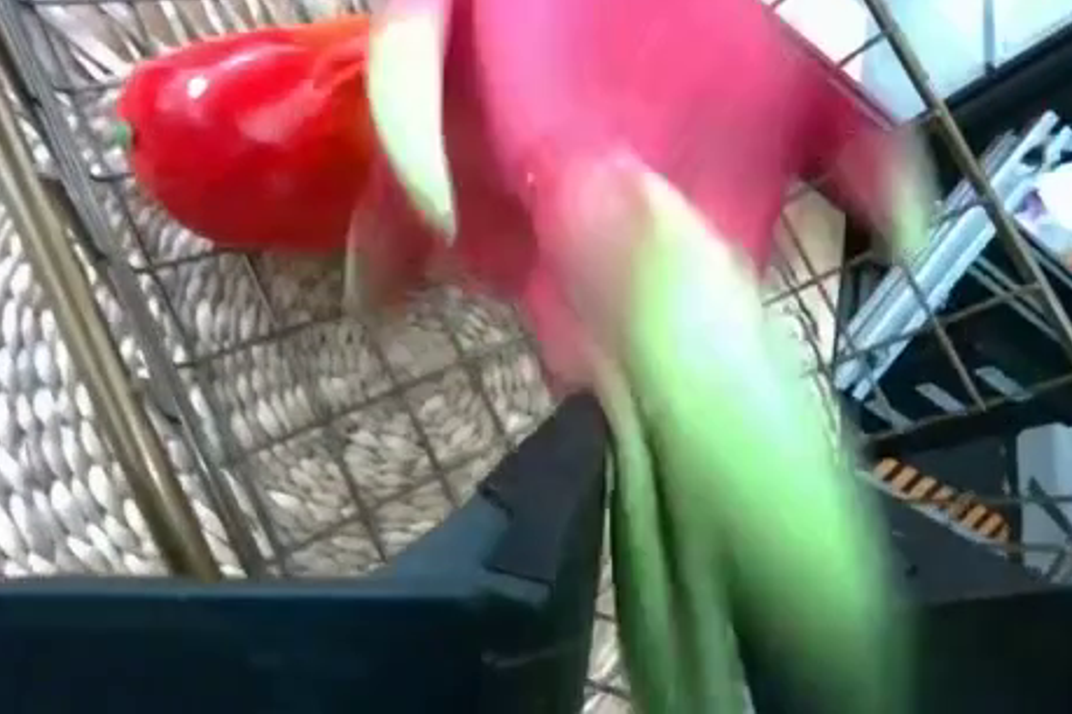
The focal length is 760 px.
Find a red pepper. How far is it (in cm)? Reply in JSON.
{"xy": [258, 120], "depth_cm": 18.4}
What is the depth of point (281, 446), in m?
0.209
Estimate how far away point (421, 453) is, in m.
0.230
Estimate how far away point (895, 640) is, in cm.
5.2
